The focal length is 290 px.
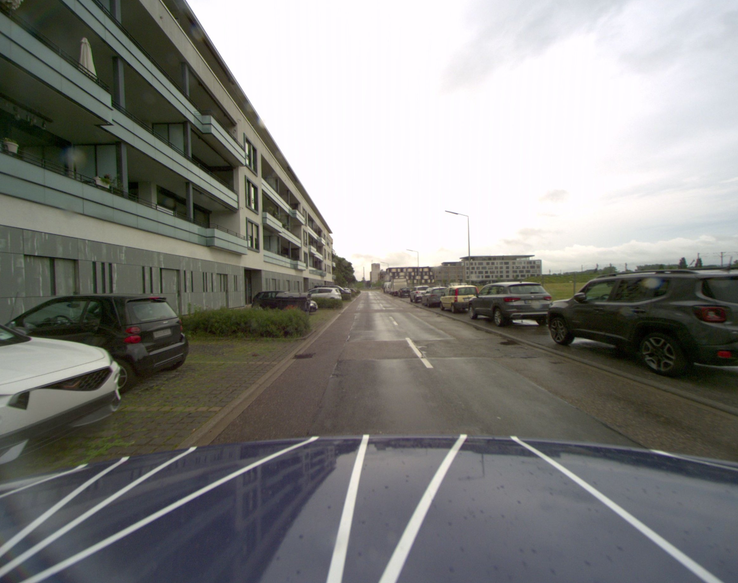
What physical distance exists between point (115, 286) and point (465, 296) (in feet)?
52.2

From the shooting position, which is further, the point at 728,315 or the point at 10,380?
the point at 728,315

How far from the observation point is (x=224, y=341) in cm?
913

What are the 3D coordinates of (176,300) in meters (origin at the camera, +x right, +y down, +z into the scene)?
(-10.24, 0.49, 15.17)

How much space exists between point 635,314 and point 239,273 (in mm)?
22890

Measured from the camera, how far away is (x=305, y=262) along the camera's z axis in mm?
43479

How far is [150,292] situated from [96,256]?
9.59 ft

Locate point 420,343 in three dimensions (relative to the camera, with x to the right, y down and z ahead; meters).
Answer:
(1.52, 1.55, 8.64)

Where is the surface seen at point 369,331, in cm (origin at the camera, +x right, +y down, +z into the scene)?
(0, 153, 1110)

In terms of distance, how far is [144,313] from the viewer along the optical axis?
494 cm

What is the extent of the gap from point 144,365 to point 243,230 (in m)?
20.8

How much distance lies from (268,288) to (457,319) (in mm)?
20612

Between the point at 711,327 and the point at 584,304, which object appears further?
the point at 584,304

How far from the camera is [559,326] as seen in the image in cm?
720

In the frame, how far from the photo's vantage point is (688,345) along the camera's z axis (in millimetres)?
4208

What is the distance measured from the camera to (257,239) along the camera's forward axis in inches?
1040

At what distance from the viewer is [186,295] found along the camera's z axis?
15.8 m

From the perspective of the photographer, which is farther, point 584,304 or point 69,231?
point 69,231

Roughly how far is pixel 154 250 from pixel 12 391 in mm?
13341

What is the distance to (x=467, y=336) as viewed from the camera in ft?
31.6

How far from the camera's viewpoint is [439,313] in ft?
58.1

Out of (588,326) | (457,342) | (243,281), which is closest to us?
(588,326)

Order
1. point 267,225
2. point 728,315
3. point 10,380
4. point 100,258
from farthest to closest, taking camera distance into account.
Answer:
point 267,225 > point 100,258 > point 728,315 > point 10,380
